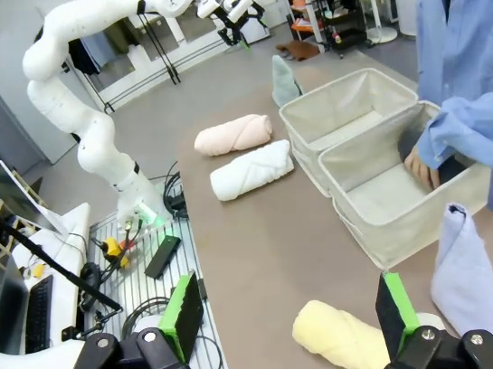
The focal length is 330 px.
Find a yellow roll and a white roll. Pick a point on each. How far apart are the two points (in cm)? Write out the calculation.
Yellow roll: pixel (330, 333), depth ≈ 46.1 cm
White roll: pixel (260, 166), depth ≈ 79.2 cm
Offset across the image ≈ 30.1 cm
Depth offset = 79.2 − 46.1 = 33.1 cm
Distance = √(offset across the image² + depth offset²) = √(30.1² + 33.1²) = 44.7 cm
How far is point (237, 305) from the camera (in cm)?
62.8
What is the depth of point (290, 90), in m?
0.950
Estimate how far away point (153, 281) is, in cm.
92.4
